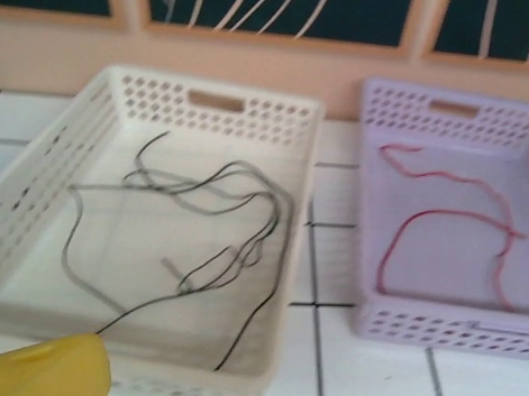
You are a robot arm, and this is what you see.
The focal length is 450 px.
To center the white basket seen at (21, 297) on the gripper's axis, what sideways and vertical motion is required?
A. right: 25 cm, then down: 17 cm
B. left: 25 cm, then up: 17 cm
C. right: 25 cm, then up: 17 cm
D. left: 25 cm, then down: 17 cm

D. left: 25 cm, then down: 17 cm

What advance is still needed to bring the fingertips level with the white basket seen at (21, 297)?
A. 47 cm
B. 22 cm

B. 22 cm

